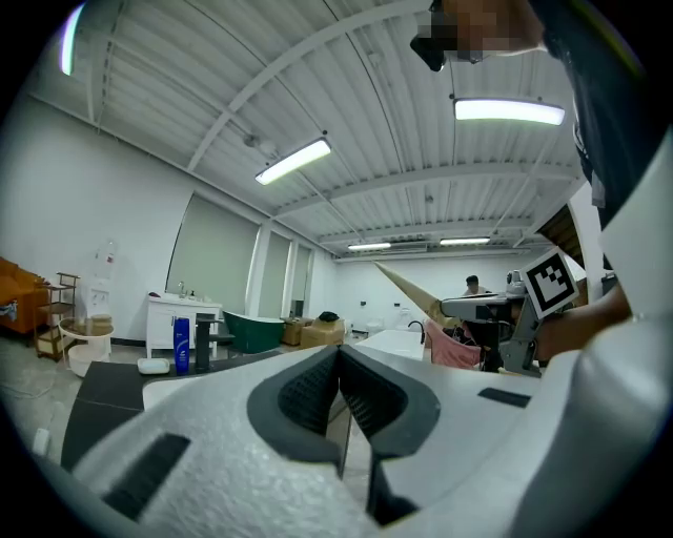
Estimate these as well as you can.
**Question:** Identify whichever of the spot at pixel [437, 287] and the spot at pixel [475, 192] lies farther from the camera. Reply in plain English.
**Answer:** Of the spot at pixel [437, 287] and the spot at pixel [475, 192], the one farther from the camera is the spot at pixel [437, 287].

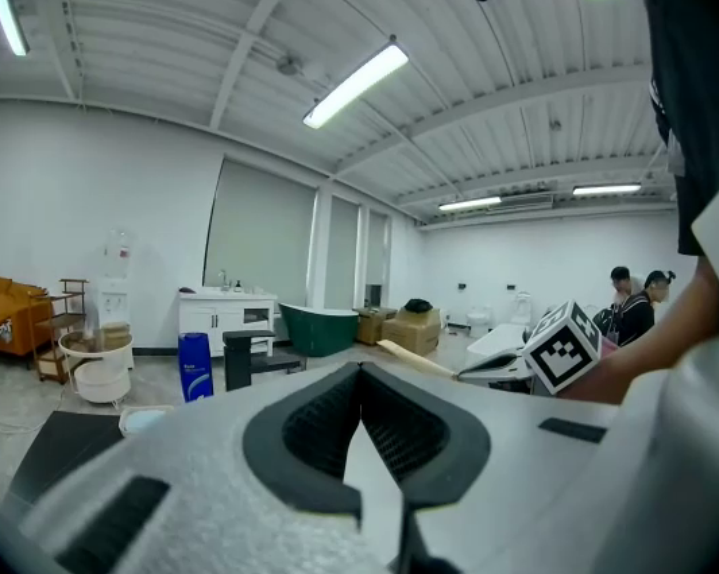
**Question:** Identify whichever of the spot at pixel [480, 284] and the spot at pixel [515, 201] lies farther from the camera. Reply in plain English.
**Answer:** Of the spot at pixel [480, 284] and the spot at pixel [515, 201], the one farther from the camera is the spot at pixel [480, 284].

